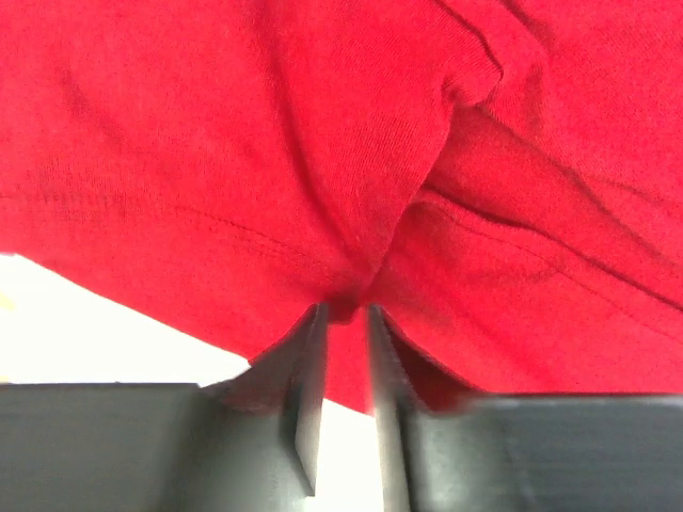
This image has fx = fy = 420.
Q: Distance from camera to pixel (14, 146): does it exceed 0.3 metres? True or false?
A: false
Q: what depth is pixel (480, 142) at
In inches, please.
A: Around 5.0 inches.
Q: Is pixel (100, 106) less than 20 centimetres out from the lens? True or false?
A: true
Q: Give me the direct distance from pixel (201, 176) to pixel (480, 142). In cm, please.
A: 8.9 centimetres or so.
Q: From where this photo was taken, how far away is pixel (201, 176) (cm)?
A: Maybe 13.7 centimetres.
